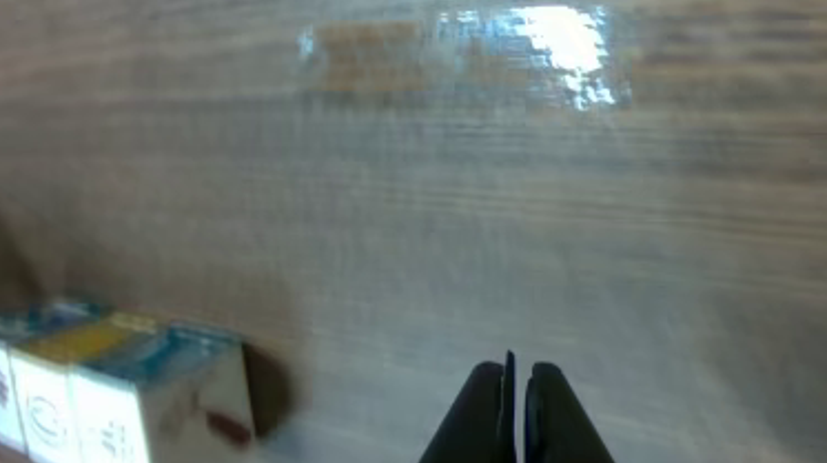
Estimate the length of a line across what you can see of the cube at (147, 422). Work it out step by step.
Physical span ≈ 3.9 cm
Edges: (81, 434), (249, 404)
Span in the image = √((249 − 81)² + (434 − 404)²) = 171 px
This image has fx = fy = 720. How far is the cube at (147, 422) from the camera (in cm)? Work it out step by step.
Depth = focal length × physical span ÷ span in the image = 720 × 3.9 ÷ 171 = 16.4 cm
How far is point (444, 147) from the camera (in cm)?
13.9
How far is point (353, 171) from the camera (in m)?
0.15
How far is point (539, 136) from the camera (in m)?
0.13
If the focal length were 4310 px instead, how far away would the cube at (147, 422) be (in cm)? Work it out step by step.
Depth = focal length × physical span ÷ span in the image = 4310 × 3.9 ÷ 171 = 98.3 cm
